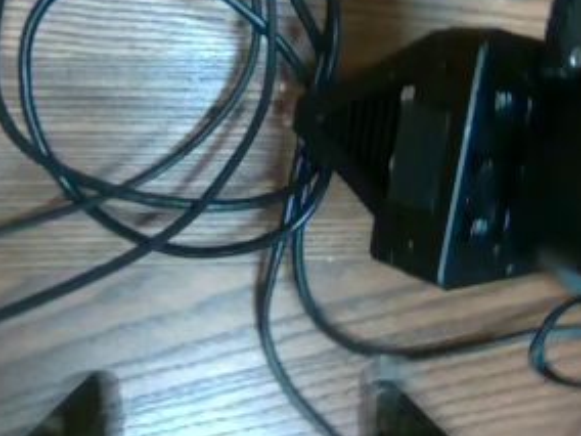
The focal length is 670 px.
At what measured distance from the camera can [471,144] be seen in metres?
0.16

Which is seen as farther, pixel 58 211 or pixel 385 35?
pixel 385 35

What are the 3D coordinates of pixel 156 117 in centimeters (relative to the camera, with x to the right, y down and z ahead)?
(-5.7, -4.3, 27.7)

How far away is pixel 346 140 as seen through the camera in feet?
0.75

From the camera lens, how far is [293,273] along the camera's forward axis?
11.91 inches

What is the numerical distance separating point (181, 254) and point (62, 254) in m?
0.05

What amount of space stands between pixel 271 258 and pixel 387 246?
4.80 inches

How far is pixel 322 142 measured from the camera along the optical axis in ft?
0.78

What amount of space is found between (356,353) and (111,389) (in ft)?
0.37

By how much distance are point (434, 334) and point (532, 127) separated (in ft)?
0.56

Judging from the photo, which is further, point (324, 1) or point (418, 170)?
point (324, 1)

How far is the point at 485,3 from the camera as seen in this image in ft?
1.00

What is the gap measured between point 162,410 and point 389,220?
0.547 ft

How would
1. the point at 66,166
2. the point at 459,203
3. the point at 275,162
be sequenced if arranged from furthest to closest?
the point at 275,162 > the point at 66,166 > the point at 459,203

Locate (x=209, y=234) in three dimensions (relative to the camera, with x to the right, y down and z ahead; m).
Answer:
(-0.036, 0.007, 0.290)

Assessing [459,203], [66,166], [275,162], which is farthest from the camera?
[275,162]

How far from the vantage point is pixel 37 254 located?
273mm

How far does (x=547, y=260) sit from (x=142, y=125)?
169mm

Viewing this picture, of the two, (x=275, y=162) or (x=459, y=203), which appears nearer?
(x=459, y=203)

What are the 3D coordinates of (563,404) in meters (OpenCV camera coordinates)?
(0.136, 0.093, 0.347)

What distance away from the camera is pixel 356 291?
31.1 centimetres

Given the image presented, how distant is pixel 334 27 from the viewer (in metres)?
0.29

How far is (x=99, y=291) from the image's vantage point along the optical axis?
0.28 meters
